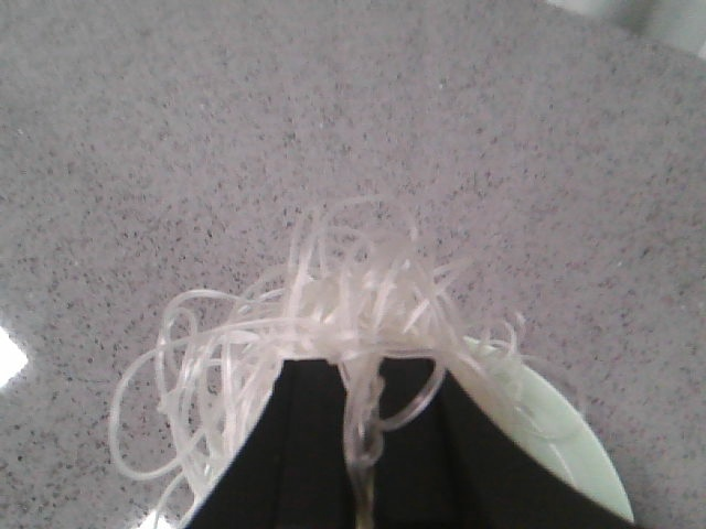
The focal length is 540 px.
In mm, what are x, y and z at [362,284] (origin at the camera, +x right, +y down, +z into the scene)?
(4, 11, 172)

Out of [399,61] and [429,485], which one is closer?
[429,485]

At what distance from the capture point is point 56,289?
331 millimetres

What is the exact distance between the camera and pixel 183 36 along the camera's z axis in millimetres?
464

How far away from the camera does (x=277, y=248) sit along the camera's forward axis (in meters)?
0.34

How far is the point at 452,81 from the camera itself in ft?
1.35

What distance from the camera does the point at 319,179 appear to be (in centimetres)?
36.5

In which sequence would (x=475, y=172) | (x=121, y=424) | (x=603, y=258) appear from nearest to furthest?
(x=121, y=424), (x=603, y=258), (x=475, y=172)

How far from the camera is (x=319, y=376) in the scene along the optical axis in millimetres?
111

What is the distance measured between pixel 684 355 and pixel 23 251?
0.39 metres

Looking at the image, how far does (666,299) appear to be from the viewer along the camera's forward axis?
0.30 m

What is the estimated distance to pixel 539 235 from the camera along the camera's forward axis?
1.078 feet

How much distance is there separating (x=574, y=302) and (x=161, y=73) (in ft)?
1.15

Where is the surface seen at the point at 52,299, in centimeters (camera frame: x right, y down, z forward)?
(-17.7, 2.8, 32.7)

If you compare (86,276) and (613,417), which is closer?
(613,417)

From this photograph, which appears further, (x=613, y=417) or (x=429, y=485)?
(x=613, y=417)

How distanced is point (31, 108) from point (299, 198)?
0.24 metres

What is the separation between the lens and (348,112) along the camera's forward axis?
40.0 cm

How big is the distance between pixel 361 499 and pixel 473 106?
34.8cm

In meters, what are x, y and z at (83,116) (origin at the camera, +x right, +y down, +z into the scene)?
(-0.201, -0.103, 0.415)

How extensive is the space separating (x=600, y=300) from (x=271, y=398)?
0.25m

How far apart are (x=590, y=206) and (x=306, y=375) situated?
28.2 cm

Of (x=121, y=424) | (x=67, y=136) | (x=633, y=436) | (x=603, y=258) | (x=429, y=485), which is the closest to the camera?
(x=429, y=485)
